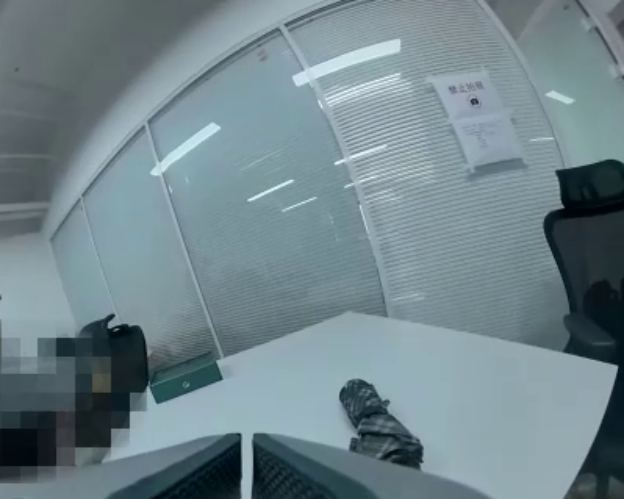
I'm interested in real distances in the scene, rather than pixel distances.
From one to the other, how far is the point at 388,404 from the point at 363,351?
1.002 ft

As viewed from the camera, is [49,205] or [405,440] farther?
[49,205]

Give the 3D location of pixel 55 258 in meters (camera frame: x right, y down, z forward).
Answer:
(-2.809, -0.095, 1.718)

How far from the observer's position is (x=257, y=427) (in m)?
0.379

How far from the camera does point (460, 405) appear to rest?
1.095 ft

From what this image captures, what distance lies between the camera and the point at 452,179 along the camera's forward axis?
1079mm

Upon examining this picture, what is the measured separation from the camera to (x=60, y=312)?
1.615m

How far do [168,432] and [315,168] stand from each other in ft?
3.995

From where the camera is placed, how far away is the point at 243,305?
131.4 cm

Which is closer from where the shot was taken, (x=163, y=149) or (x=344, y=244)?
(x=344, y=244)

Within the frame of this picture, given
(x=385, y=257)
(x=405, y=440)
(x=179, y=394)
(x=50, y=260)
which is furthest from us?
(x=50, y=260)

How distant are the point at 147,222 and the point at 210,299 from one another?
72.7 cm

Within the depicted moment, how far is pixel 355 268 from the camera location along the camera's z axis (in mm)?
1184

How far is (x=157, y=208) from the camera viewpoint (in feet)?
4.580

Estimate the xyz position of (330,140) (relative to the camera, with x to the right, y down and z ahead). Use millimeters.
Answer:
(103, -532, 1178)

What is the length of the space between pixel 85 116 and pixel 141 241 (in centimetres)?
145.7

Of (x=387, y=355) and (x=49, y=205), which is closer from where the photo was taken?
(x=387, y=355)

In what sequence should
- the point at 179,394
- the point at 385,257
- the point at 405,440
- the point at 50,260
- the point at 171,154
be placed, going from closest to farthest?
1. the point at 405,440
2. the point at 179,394
3. the point at 385,257
4. the point at 171,154
5. the point at 50,260

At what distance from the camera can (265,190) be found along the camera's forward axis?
1253 mm

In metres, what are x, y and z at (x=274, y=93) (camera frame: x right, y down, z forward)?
(-0.160, -0.846, 1.217)

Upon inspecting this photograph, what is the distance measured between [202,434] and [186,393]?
265 millimetres

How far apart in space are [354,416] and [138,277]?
5.835 feet

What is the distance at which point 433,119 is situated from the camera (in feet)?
3.537
